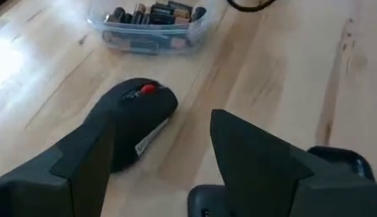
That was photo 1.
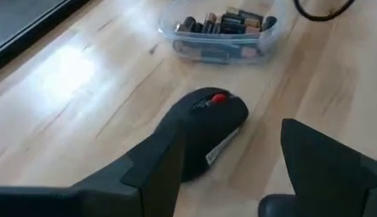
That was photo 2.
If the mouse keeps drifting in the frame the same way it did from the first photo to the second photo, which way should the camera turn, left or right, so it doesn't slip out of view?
right
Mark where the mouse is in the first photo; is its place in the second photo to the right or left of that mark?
right
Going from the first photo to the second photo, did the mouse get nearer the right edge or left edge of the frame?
right edge
